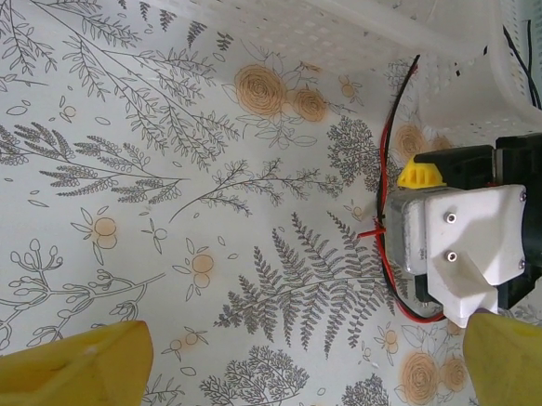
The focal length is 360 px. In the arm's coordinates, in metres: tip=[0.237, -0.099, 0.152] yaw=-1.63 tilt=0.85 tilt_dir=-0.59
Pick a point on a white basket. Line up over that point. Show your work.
White basket: pixel (314, 31)
Where the gripper would land: (189, 315)
Error right in the image ~ 0.049 m
Error up in the image ~ 0.166 m
Image right, in the arm's axes = (cos(yaw), sin(yaw)) = (cos(-1.63), sin(-1.63)) = (-0.059, -0.998)
Image up, in the arm's axes = (-sin(yaw), cos(yaw)) = (0.998, -0.059)
Move = error right * image right + error up * image up = 0.049 * (-0.059, -0.998) + 0.166 * (0.998, -0.059) = (0.163, -0.059) m
Target = tip + move = (0.237, -0.099) + (0.163, -0.059) = (0.400, -0.158) m
Distance to move = sqrt(0.163**2 + (-0.059)**2) = 0.173 m
Lined up before moving (within 0.02 m)? 0.173 >= 0.02, so no
